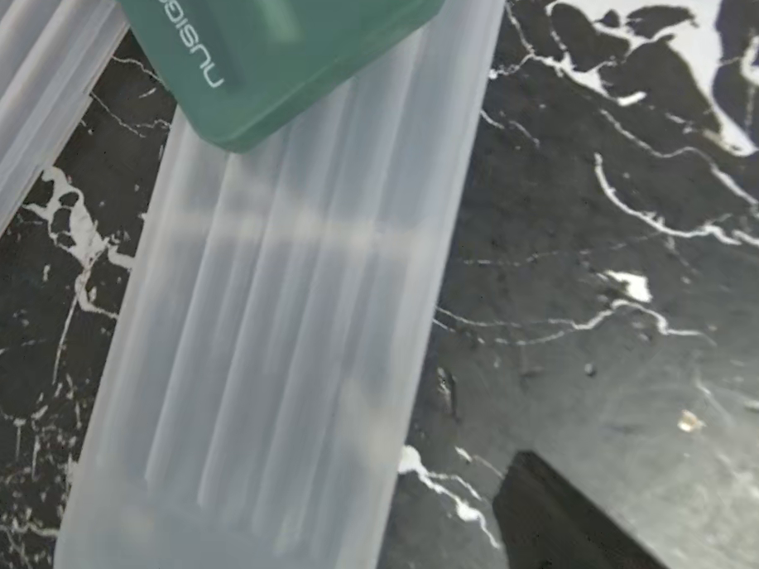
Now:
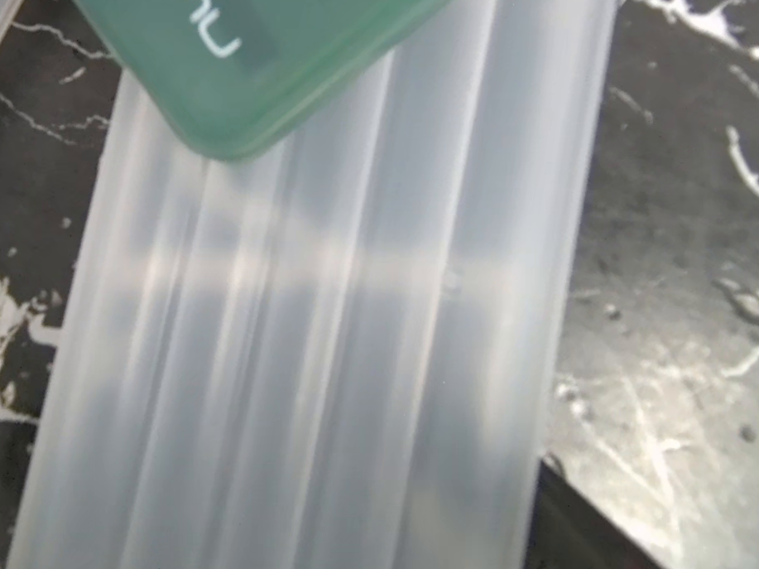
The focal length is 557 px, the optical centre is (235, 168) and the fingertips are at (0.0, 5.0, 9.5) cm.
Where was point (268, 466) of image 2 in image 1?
[255, 354]
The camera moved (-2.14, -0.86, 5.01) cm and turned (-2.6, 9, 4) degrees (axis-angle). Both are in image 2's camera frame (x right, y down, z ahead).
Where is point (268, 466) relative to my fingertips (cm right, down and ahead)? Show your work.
Same point in image 1: (255, 354)
Lens distortion: small
Corrected for the turn = (255, 354) rotated by (2.6, -9, -4) degrees = (180, 328)
Disparity in y = 328 - 466 = -138 px
Pixels from centre = 328 - 168 = 160 px
Depth = (focal length · move down - pixels from centre · move ahead) / disparity = (557 · (-0.86) - 160 · 5.01) / (-138) = (-479.02 - 801.6) / (-138) = -1280.62 / (-138) = 9.3 cm
Right of the camera ≈ 0.5 cm
Down from the camera ≈ 4.7 cm
Offset = (right, down, depth) - fingertips = (0.5, 4.7, 9.3) - (0.0, 5.0, 9.5) = (0.5, -0.3, -0.2) cm
If I closed now, would that point be between the fingertips? yes
